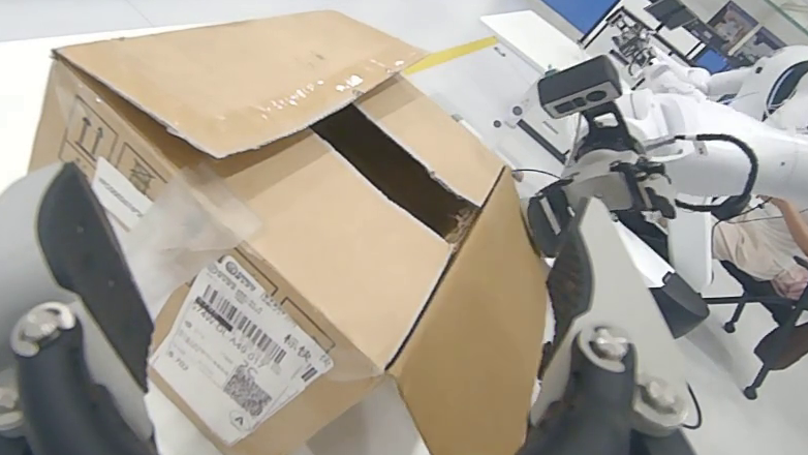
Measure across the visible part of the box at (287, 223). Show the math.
Actual span ≈ 29.9 cm
Opposite edges: (274, 18), (303, 444)
Apparent span = √((303 − 274)² + (444 − 18)²) = 427 px
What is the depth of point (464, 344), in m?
0.28
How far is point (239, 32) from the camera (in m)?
0.35
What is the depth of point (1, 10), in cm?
146.7
